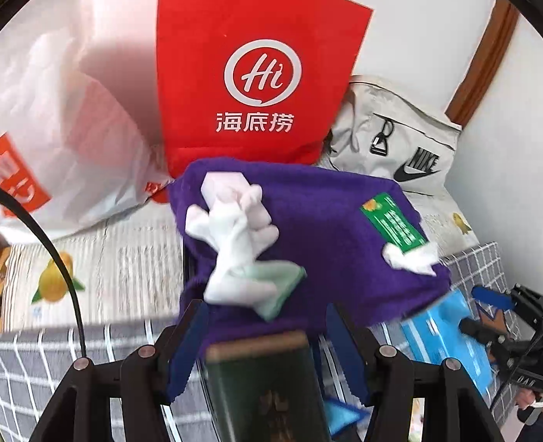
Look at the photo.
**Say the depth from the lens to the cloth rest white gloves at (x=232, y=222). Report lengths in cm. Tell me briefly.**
About 20.2 cm.

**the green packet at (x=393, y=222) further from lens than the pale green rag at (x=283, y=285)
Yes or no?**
yes

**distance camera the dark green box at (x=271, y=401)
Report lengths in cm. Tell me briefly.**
About 12.9 cm from the camera.

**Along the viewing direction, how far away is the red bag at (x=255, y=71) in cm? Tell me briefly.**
About 22.1 cm.

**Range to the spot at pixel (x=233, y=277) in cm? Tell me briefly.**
Its depth is about 20.6 cm.

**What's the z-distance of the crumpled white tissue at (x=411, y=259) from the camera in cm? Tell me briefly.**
That's 28.2 cm.

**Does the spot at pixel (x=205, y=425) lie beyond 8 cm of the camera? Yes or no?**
yes

